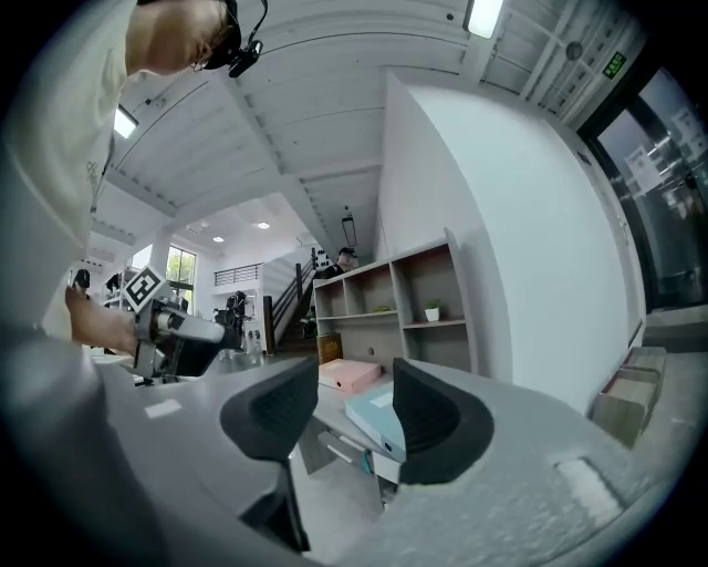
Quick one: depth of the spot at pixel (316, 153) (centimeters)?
It's 163cm away.
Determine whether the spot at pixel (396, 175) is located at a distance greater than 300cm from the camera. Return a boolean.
False
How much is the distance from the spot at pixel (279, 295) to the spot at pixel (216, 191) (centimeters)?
I'd say 283cm.
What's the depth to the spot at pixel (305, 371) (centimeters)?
Roughly 9cm from the viewpoint.
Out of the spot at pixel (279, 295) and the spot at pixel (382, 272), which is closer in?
The spot at pixel (382, 272) is closer.
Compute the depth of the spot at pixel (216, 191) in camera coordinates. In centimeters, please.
It's 176cm away.
